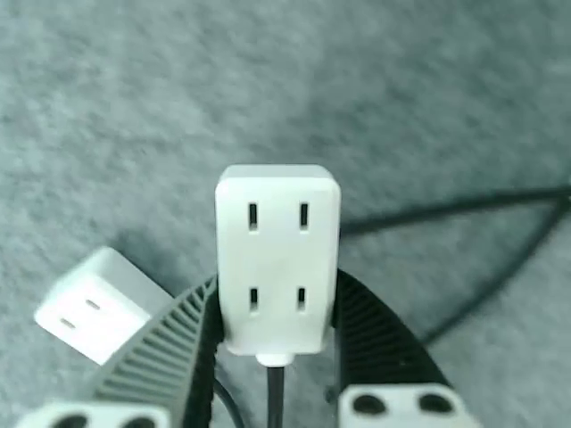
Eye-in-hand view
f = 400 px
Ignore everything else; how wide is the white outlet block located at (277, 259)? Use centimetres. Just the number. 3.1
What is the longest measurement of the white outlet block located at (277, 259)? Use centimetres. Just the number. 5.8
